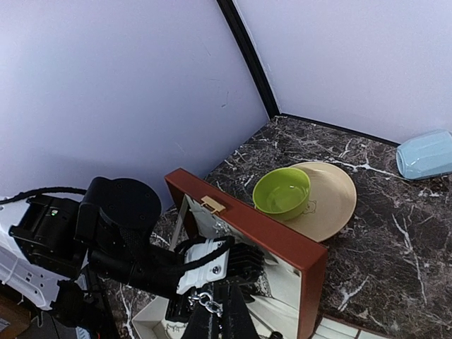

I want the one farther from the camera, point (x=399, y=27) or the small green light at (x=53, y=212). point (x=399, y=27)
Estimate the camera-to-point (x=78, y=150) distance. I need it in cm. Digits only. 51.1
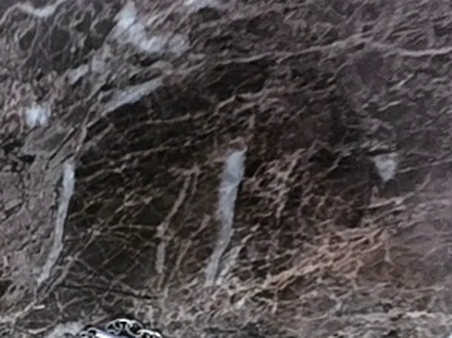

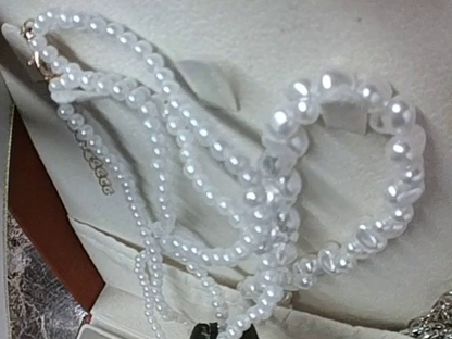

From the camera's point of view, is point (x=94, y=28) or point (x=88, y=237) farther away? point (x=88, y=237)
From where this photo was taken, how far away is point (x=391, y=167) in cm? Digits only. 6.5
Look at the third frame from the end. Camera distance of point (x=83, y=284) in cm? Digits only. 53.8
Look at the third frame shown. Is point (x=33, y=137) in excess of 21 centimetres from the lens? No.
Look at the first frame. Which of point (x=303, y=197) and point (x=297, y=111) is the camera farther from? point (x=297, y=111)
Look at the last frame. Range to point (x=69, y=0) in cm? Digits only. 6.7
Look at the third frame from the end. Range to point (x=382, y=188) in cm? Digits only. 39.1
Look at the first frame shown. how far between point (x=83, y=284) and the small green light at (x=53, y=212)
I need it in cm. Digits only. 46.0
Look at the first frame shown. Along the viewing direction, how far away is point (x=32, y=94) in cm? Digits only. 40.8
